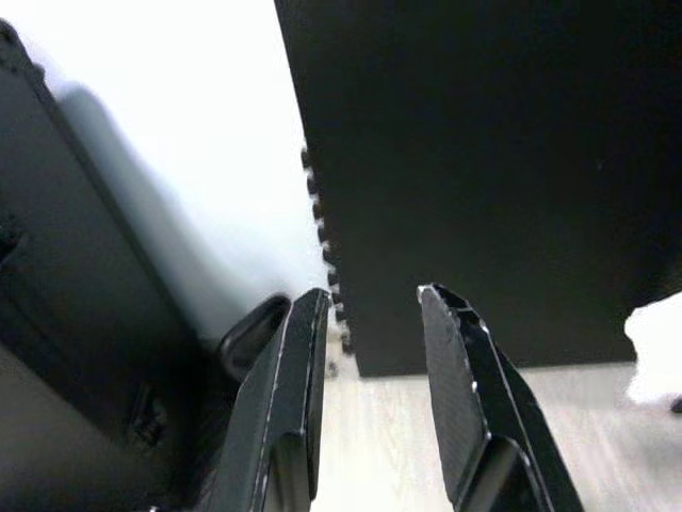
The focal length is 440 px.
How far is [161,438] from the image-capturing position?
0.738 metres

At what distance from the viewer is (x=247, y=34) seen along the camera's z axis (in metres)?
0.615

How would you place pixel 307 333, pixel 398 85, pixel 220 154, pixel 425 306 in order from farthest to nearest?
pixel 220 154
pixel 398 85
pixel 425 306
pixel 307 333

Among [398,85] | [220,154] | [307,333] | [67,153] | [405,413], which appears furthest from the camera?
[405,413]

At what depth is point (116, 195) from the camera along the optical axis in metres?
0.802

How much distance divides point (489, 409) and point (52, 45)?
793 millimetres

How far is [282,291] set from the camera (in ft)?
3.179

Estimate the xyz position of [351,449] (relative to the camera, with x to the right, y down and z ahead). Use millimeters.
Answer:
(14, 387, 862)

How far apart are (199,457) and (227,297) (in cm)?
33.1

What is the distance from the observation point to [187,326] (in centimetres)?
89.1

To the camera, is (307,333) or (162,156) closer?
(307,333)

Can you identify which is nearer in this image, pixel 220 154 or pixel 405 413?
pixel 220 154

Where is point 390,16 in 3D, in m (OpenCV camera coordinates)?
(0.052, -0.268, 0.484)

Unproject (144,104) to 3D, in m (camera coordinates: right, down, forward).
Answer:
(-0.319, -0.242, 0.689)

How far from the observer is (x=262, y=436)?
0.211 feet

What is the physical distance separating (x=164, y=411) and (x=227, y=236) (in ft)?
1.120

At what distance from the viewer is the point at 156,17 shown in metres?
0.604

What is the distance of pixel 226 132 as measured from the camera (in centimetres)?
71.8

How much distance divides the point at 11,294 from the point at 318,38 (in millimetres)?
463

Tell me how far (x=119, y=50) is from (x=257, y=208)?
328mm

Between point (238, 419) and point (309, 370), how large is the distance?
0.014m

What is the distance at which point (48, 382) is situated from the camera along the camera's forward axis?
0.545 m

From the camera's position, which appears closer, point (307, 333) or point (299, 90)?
point (307, 333)
